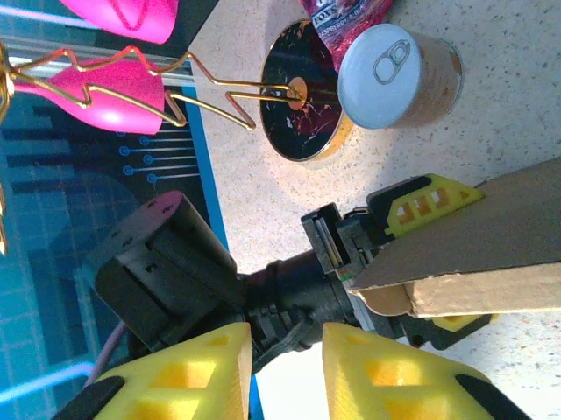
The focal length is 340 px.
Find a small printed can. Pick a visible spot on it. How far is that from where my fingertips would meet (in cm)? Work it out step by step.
Where the fingertips would meet: at (286, 340), depth ≈ 9.3 cm
Small printed can: at (400, 74), depth ≈ 24.4 cm
Ahead = object depth − fingertip depth = 24.4 − 9.3 = 15.1 cm
Right of the fingertips ≈ 8.3 cm
Down from the fingertips ≈ -13.4 cm
Total distance = √(ahead² + right² + down²) = √(15.1² + 8.3² + (-13.4)²) = 21.8 cm
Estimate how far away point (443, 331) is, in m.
0.183
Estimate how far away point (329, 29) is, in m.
0.317
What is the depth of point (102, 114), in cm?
37.4
